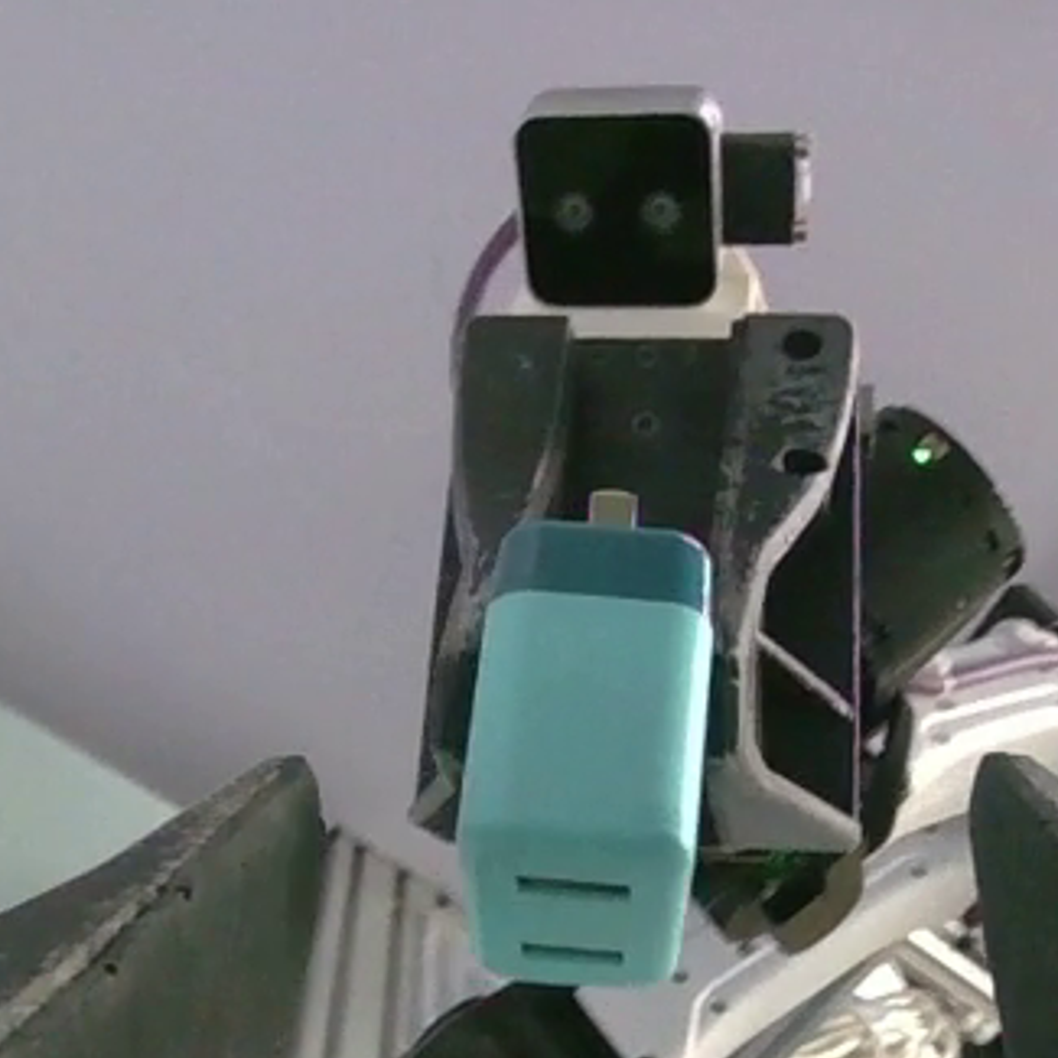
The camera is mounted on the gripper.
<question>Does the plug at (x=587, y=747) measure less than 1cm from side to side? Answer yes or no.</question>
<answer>no</answer>
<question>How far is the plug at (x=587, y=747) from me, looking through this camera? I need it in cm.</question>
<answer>15.7cm</answer>
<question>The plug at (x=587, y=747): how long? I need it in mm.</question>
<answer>56mm</answer>
